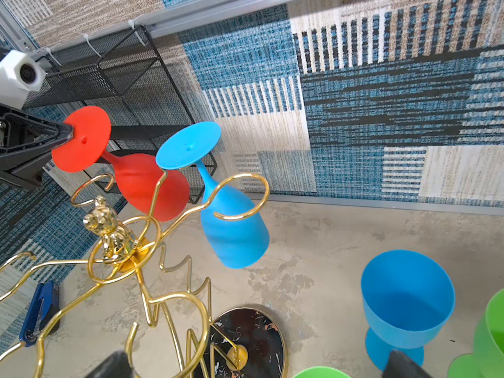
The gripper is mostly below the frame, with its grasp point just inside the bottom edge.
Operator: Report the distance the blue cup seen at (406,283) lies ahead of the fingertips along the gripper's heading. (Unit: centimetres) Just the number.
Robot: 17.9
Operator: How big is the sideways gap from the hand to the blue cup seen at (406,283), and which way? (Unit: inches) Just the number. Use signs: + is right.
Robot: +6.9
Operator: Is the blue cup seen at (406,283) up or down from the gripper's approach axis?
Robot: down
